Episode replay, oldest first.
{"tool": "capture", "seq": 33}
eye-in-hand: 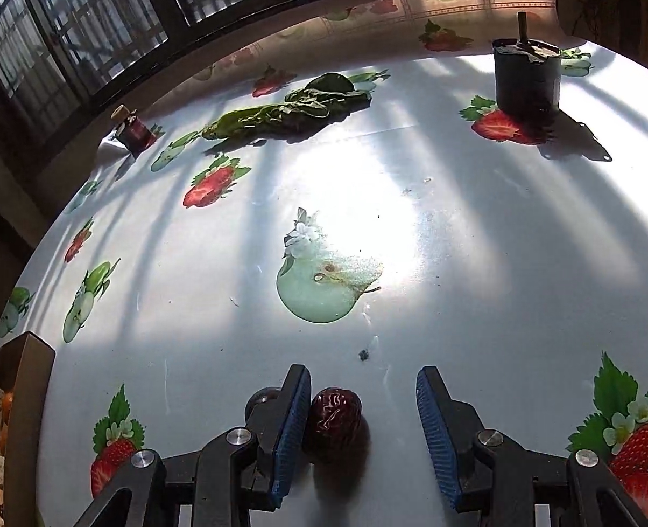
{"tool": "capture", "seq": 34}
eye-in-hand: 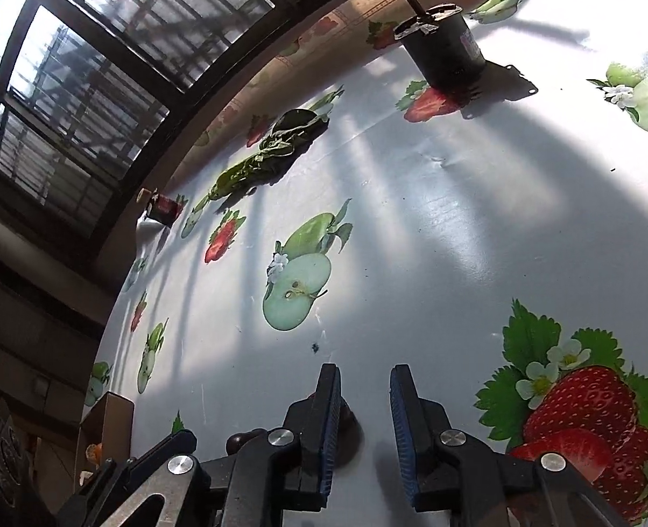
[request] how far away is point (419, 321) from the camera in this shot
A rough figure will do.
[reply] 14 centimetres
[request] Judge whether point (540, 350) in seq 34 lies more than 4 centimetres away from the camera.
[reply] yep
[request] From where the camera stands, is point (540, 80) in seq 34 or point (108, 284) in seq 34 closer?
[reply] point (540, 80) in seq 34
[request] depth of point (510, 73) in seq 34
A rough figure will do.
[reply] 19 centimetres
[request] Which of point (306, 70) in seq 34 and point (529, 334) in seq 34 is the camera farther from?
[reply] point (306, 70) in seq 34
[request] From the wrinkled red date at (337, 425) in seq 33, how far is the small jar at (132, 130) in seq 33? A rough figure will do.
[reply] 62 centimetres
